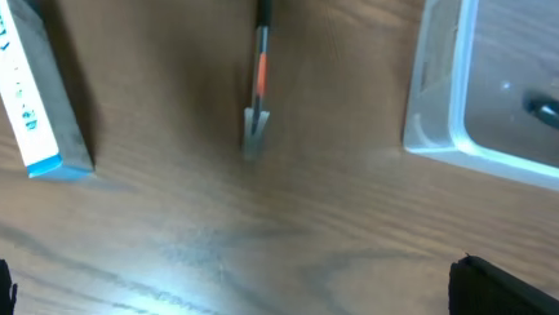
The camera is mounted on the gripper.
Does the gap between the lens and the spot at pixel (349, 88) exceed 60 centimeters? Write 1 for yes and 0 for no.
0

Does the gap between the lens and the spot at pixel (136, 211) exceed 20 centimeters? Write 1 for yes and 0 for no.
1

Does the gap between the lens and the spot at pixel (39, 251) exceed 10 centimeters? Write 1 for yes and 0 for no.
1

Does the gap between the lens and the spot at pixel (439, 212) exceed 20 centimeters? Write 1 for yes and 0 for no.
1

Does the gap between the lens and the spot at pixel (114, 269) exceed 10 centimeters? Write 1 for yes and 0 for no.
1

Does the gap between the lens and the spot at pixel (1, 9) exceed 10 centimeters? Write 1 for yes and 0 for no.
1

